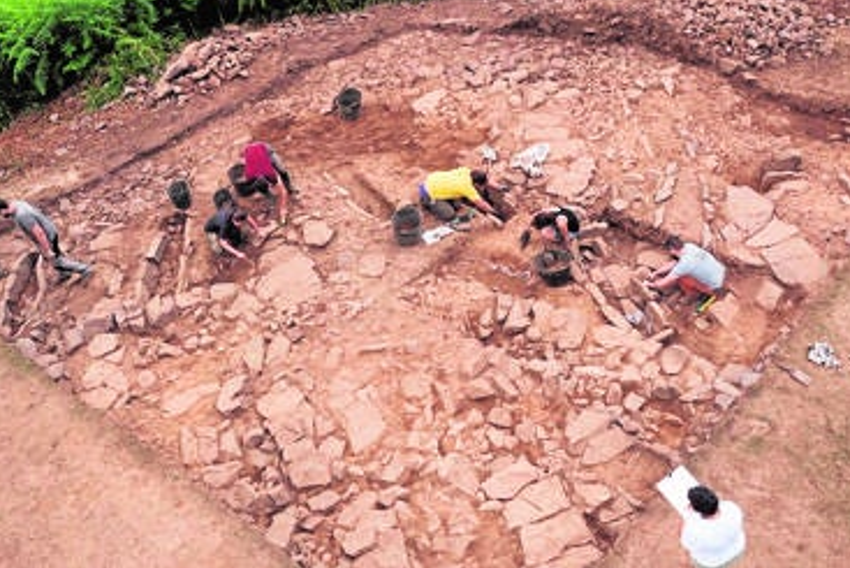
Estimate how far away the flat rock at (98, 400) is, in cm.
767.6
